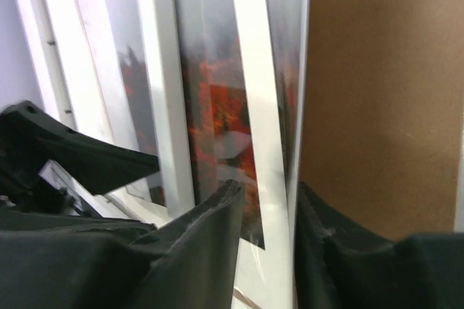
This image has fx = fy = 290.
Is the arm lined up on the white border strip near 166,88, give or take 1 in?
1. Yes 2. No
2
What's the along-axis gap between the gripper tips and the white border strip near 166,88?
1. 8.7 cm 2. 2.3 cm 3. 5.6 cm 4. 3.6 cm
1
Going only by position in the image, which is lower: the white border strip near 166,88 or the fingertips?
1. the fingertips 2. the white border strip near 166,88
1
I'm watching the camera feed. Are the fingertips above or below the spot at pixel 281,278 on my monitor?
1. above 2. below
1
